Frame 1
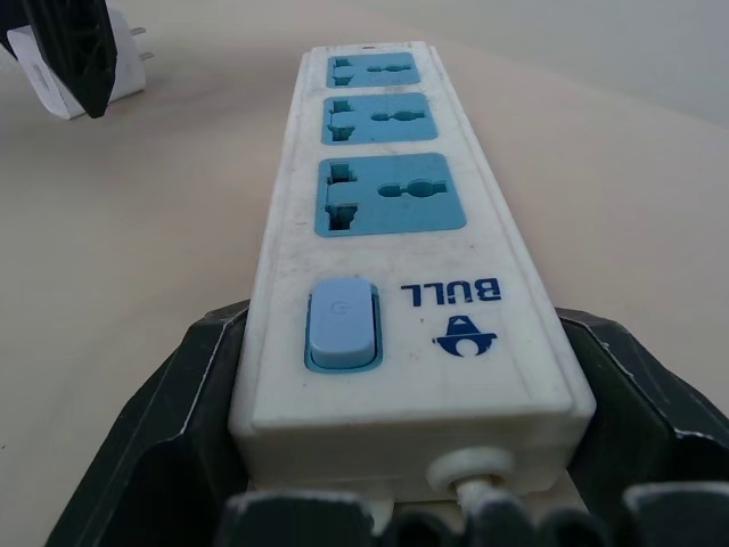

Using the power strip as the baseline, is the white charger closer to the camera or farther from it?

Farther

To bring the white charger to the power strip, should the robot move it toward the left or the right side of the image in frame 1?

Right

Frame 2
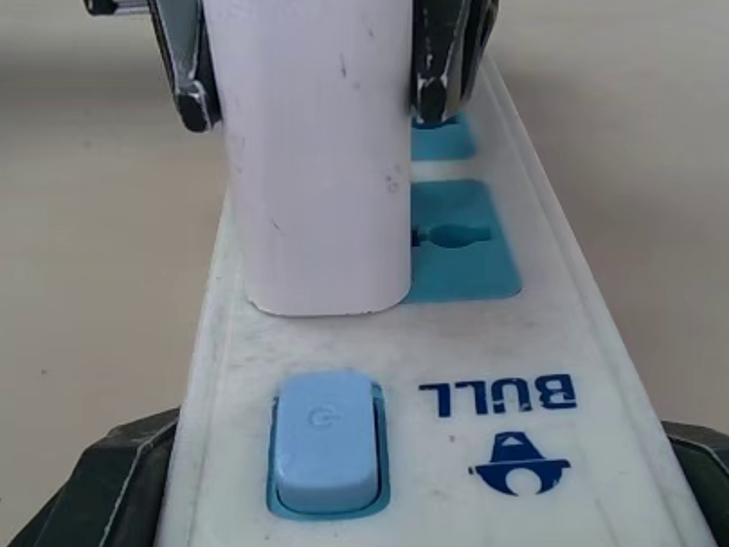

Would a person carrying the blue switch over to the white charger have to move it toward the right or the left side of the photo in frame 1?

Left

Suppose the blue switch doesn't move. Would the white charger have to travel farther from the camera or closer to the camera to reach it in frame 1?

Closer

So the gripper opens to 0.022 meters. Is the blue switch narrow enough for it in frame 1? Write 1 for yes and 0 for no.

1

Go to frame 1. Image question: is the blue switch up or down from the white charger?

Down

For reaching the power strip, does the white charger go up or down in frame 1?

Down

